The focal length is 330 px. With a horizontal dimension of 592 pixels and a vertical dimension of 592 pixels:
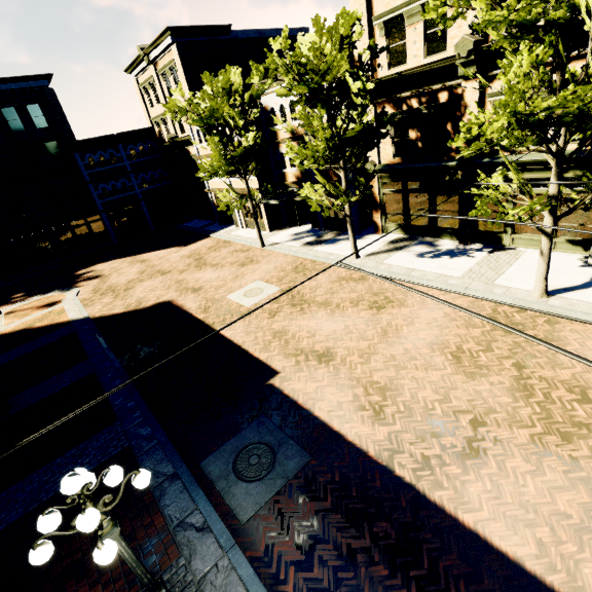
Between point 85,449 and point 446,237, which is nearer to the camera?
point 85,449

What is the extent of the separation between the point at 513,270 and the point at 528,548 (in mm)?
10383

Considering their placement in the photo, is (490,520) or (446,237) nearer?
(490,520)

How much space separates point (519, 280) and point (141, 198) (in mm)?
33671

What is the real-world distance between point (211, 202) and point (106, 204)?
35.4ft

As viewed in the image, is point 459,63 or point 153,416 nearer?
point 153,416

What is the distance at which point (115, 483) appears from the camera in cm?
425

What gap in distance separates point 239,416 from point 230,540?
3.26 m

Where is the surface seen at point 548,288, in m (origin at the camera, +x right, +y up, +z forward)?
(8.85, 0.29, 11.91)

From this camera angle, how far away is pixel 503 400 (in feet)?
27.5

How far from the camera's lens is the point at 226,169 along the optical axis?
1944 cm

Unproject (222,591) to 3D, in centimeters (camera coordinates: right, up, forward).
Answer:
(-129, -516, 581)

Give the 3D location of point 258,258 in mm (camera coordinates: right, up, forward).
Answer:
(-2424, 2425, 20877)

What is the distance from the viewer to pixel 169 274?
21.5 metres

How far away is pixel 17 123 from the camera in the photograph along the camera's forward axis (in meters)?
26.9

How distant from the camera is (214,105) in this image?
16.5m

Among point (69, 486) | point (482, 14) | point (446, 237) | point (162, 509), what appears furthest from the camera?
point (446, 237)

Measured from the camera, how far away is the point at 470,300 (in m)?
12.4

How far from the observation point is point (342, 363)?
10658mm

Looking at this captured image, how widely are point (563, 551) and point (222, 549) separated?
19.3 feet

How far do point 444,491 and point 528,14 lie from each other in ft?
34.7

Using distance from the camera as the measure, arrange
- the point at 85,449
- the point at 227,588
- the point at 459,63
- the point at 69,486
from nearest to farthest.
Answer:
the point at 69,486
the point at 227,588
the point at 85,449
the point at 459,63

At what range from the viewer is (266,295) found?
15974 mm
